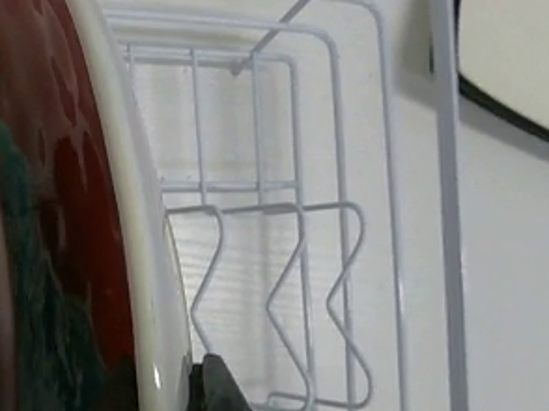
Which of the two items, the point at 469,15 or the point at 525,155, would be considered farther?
the point at 525,155

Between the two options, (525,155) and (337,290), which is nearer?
(337,290)

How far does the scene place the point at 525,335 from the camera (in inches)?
16.97

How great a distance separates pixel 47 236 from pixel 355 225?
258mm

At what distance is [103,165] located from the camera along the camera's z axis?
12.6cm

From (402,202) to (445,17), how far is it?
140 millimetres

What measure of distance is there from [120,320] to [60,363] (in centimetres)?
2.6

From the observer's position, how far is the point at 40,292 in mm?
149

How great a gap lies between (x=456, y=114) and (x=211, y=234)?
0.430 feet

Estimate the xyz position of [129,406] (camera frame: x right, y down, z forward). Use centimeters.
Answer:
(-2.2, 3.1, 10.9)

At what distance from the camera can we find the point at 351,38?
0.400 meters

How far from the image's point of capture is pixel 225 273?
0.356m

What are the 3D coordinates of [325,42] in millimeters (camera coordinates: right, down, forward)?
(25, -84, 393)

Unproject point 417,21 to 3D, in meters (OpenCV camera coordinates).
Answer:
(0.075, -0.099, 0.418)

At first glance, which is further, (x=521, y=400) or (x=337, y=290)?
(x=521, y=400)

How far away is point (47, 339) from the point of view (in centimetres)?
14.4

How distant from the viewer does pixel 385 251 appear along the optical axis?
1.302 ft

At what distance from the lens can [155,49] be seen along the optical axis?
35.2 centimetres

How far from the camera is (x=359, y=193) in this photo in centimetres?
39.3

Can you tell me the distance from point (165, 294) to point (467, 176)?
33.5cm

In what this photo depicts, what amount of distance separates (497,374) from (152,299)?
0.350 meters
